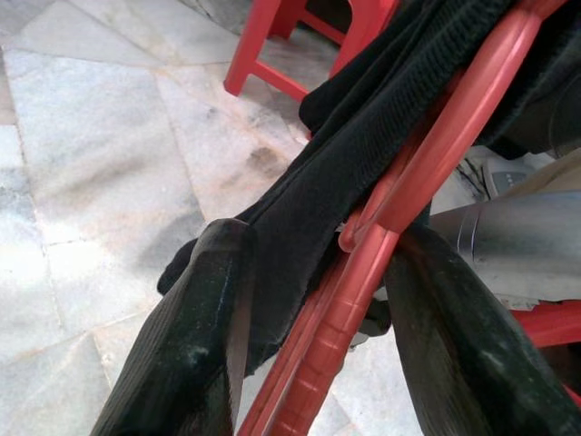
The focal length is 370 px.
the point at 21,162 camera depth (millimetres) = 775
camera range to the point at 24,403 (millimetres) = 607
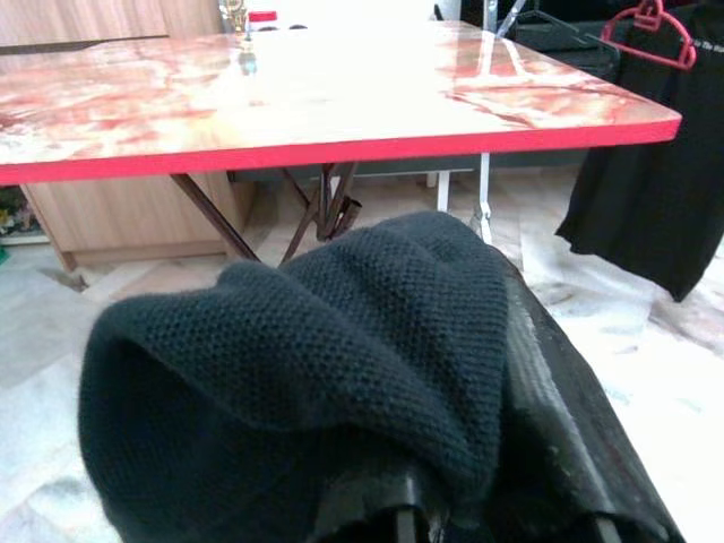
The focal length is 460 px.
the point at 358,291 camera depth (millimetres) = 62
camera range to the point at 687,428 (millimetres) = 932
